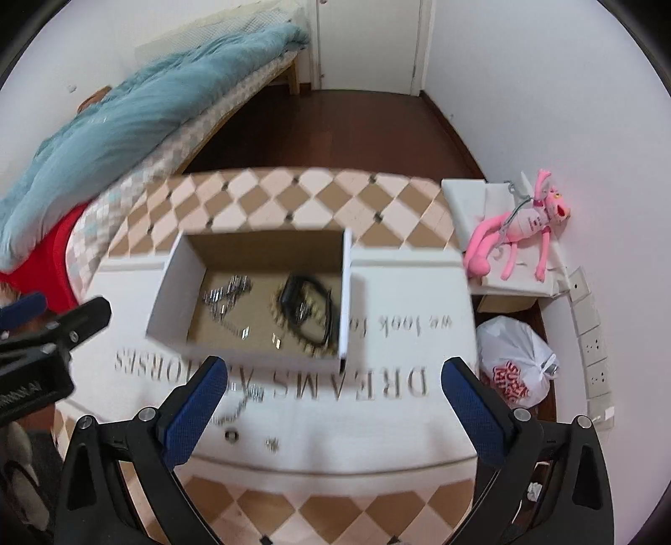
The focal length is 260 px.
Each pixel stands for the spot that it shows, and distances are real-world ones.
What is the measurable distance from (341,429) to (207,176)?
0.450m

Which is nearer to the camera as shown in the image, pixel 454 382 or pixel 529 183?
pixel 454 382

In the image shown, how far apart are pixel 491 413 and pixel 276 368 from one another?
202mm

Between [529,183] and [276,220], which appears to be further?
[529,183]

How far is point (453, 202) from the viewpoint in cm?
71.7

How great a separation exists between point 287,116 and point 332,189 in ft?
4.972

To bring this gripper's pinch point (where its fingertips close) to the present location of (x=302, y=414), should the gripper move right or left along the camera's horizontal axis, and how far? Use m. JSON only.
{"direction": "left", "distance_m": 0.029}

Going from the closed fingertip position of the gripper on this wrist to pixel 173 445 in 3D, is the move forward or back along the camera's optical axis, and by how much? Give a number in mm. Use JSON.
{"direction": "back", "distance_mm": 72}

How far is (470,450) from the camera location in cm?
19.1

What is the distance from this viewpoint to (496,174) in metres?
0.883

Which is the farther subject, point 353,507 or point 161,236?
point 161,236

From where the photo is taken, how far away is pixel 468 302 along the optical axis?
27.4cm

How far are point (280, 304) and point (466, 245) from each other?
1.952ft

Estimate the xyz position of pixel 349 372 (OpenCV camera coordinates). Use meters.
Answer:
(0.015, 0.083, 0.238)

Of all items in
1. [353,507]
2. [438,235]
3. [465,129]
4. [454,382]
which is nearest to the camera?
[454,382]

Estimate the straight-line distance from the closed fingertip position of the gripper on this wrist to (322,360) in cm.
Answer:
6.1

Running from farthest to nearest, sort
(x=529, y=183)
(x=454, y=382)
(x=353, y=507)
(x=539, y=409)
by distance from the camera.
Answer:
(x=529, y=183) → (x=539, y=409) → (x=353, y=507) → (x=454, y=382)

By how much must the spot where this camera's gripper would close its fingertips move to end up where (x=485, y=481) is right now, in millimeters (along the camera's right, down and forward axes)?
(46, 24, -77)

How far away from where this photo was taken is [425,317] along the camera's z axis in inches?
10.45

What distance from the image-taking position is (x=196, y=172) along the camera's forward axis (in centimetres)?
115.9

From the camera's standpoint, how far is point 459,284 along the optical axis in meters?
0.286

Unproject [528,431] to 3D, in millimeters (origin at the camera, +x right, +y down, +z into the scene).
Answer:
(59, 44, 52)

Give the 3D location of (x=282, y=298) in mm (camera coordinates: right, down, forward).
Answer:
(-47, 13, 237)

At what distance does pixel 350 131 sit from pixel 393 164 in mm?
403

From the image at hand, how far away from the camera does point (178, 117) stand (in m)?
0.468

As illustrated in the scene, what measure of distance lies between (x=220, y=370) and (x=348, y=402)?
6.20 inches

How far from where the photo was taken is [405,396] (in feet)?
0.736
